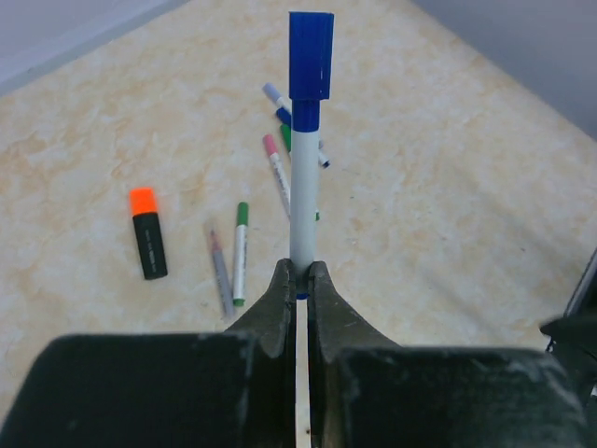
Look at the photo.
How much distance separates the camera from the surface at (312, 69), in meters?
0.101
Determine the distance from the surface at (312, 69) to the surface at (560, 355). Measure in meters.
0.504
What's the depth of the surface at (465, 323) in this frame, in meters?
0.441
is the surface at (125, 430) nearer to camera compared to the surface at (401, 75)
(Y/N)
Y
